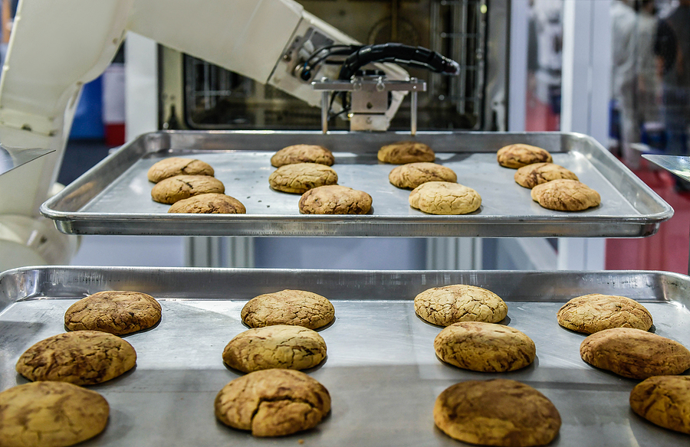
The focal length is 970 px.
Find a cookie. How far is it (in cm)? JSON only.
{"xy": [77, 358], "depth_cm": 68.8}
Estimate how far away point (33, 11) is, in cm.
81.8
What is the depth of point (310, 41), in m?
0.989
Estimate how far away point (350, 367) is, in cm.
70.9
